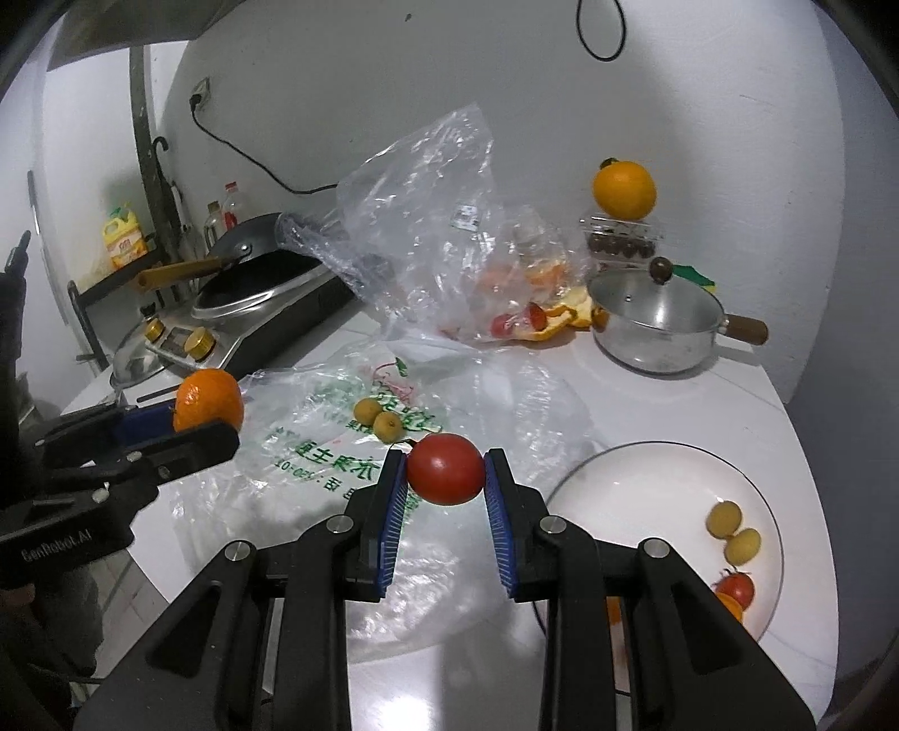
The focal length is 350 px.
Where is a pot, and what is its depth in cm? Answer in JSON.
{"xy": [679, 315], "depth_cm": 33.7}
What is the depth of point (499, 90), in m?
0.45
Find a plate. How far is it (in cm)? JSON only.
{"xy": [632, 493], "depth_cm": 21.0}
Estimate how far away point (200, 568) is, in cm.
19.1
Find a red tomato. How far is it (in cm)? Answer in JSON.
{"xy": [444, 468], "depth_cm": 10.9}
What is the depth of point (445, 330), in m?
0.38
